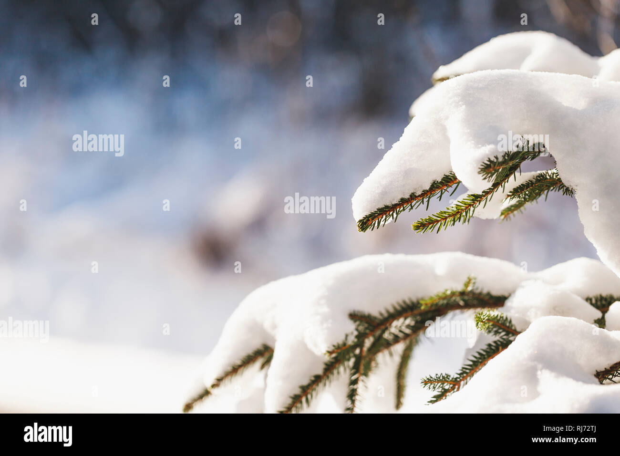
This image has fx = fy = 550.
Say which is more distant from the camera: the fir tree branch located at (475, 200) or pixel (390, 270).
Pixel (390, 270).
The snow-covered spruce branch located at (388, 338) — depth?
About 62.6 centimetres.
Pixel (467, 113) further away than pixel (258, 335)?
No.
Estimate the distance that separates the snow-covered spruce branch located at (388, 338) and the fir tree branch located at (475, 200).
About 24.8 centimetres.
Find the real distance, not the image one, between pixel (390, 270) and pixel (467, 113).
About 27.5 centimetres.
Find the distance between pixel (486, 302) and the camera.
About 60.4 centimetres.
